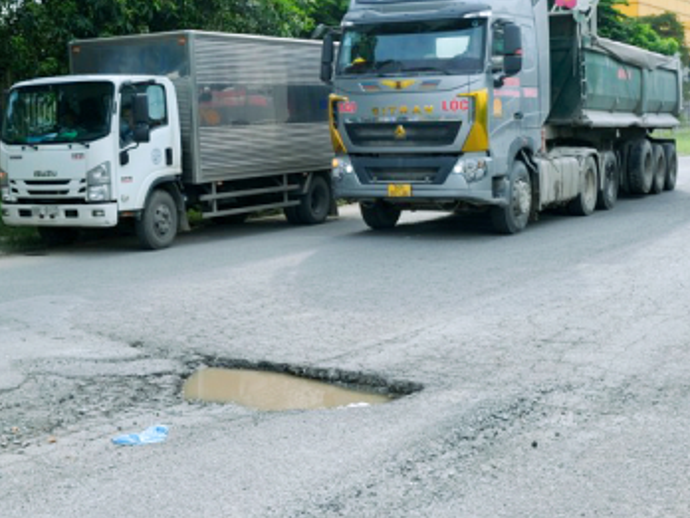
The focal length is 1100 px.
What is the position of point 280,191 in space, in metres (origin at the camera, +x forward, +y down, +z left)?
(16.59, -1.01, 0.97)

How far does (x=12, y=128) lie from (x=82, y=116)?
38.5 inches

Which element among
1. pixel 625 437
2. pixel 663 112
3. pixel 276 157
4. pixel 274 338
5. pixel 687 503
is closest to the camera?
pixel 687 503

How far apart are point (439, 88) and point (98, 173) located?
4324mm

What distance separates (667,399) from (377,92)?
8484 millimetres

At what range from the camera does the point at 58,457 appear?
217 inches

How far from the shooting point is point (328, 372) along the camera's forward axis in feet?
23.5

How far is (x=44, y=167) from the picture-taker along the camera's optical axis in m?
13.7

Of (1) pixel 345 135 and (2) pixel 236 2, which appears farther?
(2) pixel 236 2

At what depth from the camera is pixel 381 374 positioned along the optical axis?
23.1 feet

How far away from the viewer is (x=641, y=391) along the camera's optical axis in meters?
6.49

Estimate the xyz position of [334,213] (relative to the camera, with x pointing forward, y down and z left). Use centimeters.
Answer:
(1830, -76, 18)

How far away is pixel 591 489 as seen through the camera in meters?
4.89

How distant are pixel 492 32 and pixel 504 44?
21 centimetres

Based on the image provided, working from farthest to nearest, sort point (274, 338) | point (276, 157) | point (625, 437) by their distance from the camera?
point (276, 157)
point (274, 338)
point (625, 437)

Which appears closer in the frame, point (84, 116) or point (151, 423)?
point (151, 423)

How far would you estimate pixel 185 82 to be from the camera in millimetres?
14540

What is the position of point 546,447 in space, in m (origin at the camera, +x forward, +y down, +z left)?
(5.50, 0.94, -1.01)

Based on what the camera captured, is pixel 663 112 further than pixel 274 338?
Yes

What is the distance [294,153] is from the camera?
16.8m

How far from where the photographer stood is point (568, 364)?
716cm

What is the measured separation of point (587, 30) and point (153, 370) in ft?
39.0

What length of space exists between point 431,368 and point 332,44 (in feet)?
27.4
